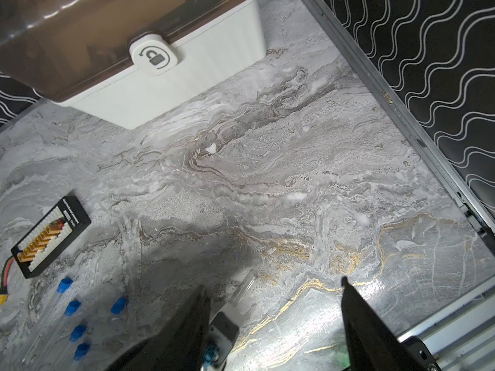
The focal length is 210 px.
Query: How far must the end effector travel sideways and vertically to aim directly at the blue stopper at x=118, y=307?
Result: Left 278 millimetres and down 261 millimetres
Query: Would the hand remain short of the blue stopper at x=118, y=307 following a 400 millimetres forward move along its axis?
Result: No
